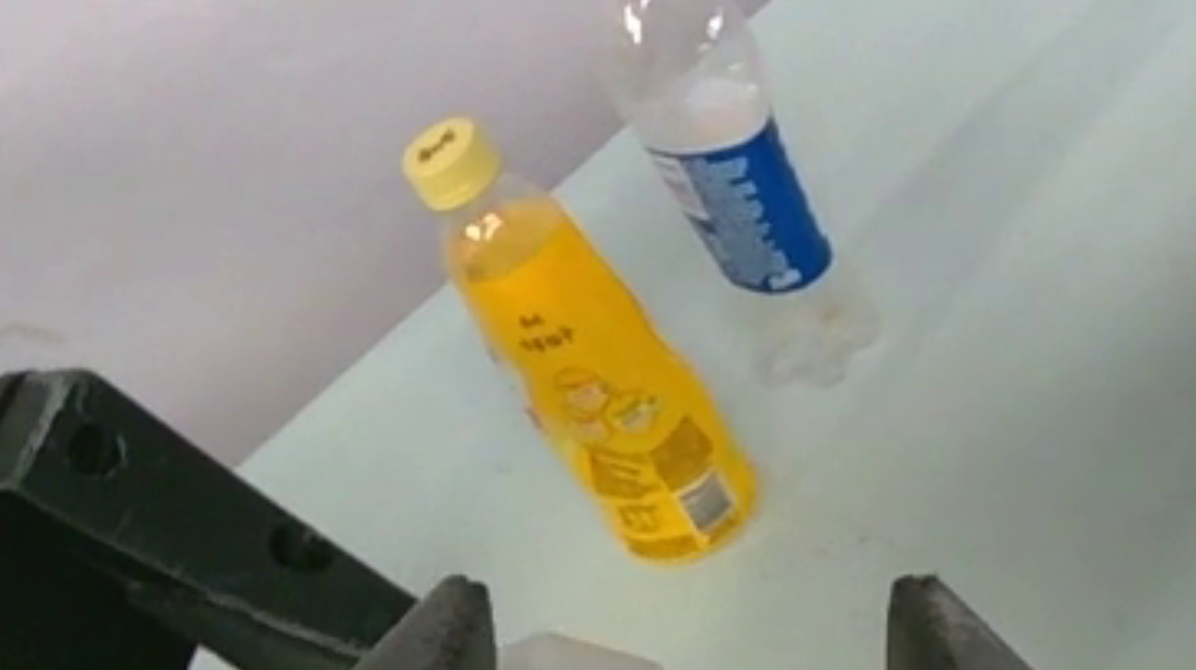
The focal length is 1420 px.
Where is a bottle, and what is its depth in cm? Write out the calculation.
Position in the image: (616, 399)
Edges: (520, 376), (632, 297)
Apparent size = √((632 - 520)² + (376 - 297)²) = 137 px
True size ≈ 5.1 cm
Distance = focal length × true size / apparent size = 1420 × 5.1 / 137 = 52.9 cm
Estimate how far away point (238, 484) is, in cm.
21.1
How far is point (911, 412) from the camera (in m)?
0.615
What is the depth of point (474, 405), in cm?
74.8
